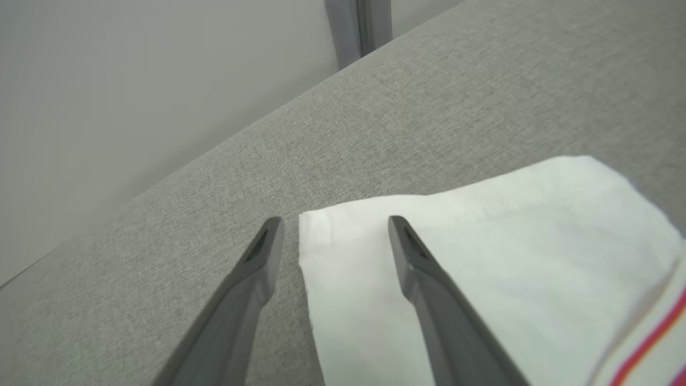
The estimated depth of the point at (555, 31) from the camera is 0.16 m.
The camera sees the point at (624, 53) at a depth of 0.14 m.
Seen from the camera, the point at (256, 279) lies at a depth of 0.08 m.
The point at (508, 149) has a depth from the camera of 0.13 m.
For the point at (313, 258) versus the point at (440, 93), the deeper object is the point at (440, 93).
The distance separating the point at (256, 279) and the point at (440, 93) is roughly 0.14 m.
Looking through the camera, the point at (403, 201) is about 0.13 m away.
